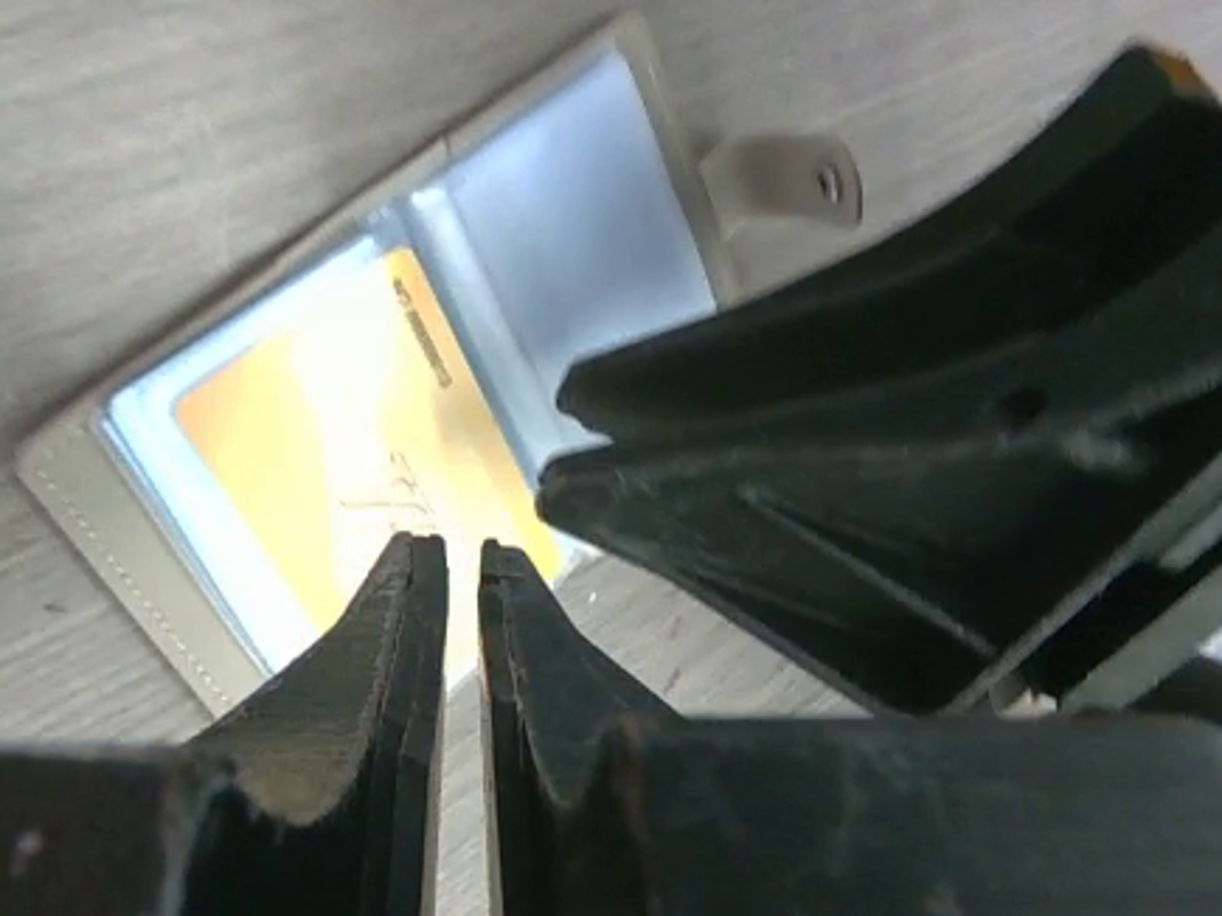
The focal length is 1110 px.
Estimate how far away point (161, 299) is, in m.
0.20
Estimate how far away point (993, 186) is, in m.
0.19
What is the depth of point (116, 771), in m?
0.03
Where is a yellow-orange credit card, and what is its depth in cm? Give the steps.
Location: (346, 434)
Edges: (273, 561), (493, 414)
Span in the image = √((493 − 273)² + (561 − 414)²) = 265 px
True span ≈ 5.7 cm
Depth = focal length × true span / span in the image = 1110 × 5.7 / 265 = 23.9 cm
